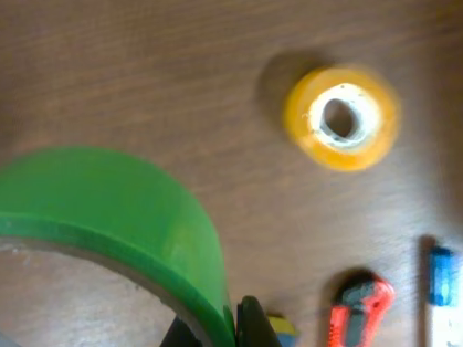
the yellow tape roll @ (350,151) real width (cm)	6.1
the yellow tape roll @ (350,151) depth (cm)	19.4
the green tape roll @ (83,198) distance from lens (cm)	7.2
